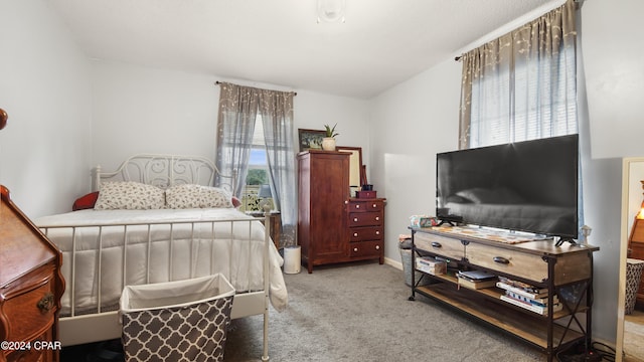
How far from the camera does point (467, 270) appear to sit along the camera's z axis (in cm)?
257

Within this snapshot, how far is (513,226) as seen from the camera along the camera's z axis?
2197mm

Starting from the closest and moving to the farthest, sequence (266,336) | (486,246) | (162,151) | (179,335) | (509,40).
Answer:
(179,335) < (266,336) < (486,246) < (509,40) < (162,151)

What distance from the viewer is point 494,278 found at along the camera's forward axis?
2.36 meters

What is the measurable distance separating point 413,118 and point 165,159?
3.18m

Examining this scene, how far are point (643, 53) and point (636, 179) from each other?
0.79 meters

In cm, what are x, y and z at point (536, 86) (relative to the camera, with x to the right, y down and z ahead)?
(167, -73, 231)

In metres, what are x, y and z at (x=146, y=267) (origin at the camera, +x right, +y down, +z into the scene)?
(-0.99, 0.49, 1.68)

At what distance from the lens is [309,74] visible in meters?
3.83

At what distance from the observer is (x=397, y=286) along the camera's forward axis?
10.6 feet

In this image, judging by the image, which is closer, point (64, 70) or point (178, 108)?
point (64, 70)

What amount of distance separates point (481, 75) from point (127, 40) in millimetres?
3486

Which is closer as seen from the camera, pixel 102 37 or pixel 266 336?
pixel 266 336

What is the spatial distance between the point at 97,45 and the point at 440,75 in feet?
12.2

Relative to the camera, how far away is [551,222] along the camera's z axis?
196cm

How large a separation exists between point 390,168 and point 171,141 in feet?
9.65

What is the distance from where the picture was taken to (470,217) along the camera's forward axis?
2553mm

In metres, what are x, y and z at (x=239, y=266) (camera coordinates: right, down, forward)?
(-0.51, 0.54, 1.86)

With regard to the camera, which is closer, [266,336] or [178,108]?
[266,336]

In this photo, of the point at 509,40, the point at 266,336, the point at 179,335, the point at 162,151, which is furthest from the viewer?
the point at 162,151

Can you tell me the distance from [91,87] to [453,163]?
4027 millimetres

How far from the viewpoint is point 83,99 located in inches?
125

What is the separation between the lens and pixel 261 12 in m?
2.44
